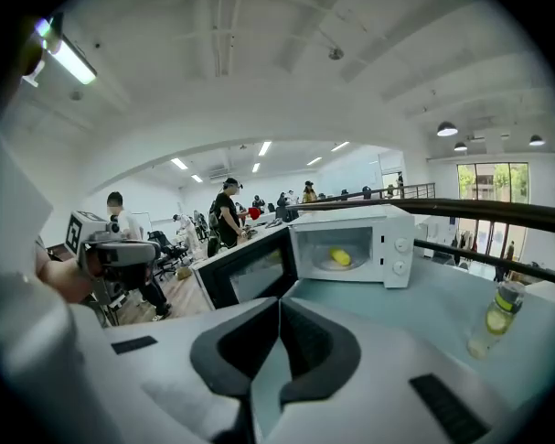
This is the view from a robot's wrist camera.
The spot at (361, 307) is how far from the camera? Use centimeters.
Estimated at 32.9 centimeters.
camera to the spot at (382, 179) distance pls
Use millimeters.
The camera is 4204 millimeters from the spot at (382, 179).
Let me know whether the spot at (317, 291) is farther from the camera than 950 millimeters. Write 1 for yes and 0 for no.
0
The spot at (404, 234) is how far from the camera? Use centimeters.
It's 30.1 centimeters away.
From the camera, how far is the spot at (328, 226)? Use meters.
Looks like 0.442 meters.
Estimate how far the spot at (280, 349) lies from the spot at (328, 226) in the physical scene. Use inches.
Estimated: 15.1 inches.
